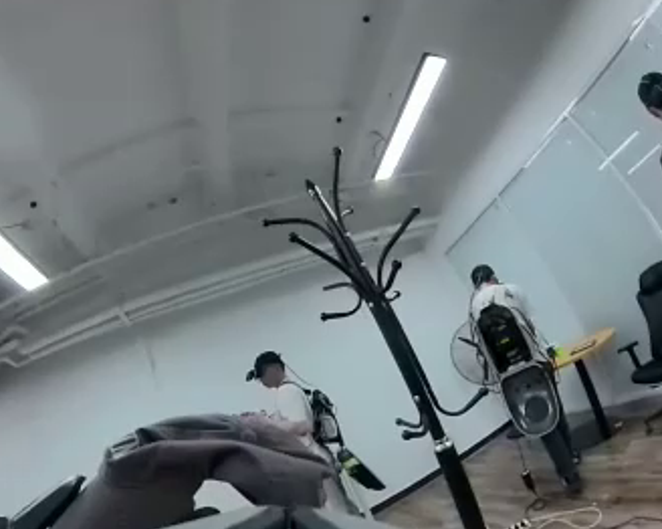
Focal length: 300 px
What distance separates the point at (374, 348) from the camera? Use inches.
135.1 in
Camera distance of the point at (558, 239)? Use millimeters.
2839 mm
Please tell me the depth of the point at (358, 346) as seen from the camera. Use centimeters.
340.5 cm
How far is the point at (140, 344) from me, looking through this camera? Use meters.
2.875 m
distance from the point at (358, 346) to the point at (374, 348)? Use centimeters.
19.6 cm
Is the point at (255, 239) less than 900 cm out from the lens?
yes
